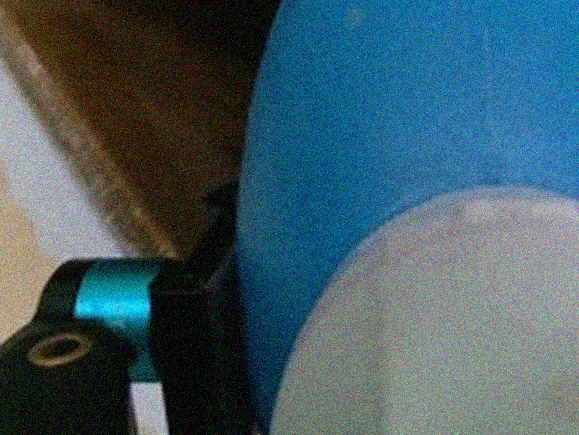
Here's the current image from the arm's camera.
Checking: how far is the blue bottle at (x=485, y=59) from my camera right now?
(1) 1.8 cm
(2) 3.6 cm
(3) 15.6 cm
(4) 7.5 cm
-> (4)
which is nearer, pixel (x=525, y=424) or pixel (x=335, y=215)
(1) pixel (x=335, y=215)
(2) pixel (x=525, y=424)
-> (2)
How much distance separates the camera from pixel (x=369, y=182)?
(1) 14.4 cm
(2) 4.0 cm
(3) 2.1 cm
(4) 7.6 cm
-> (4)
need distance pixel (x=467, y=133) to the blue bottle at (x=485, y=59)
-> 1.0 cm
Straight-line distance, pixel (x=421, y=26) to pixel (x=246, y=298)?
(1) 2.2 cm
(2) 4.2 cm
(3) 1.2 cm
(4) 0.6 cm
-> (2)
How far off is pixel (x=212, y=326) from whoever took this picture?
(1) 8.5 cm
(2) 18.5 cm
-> (1)
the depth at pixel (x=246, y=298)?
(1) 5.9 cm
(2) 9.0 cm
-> (2)
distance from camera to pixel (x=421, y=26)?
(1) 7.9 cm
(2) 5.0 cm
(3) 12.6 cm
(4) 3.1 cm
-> (1)
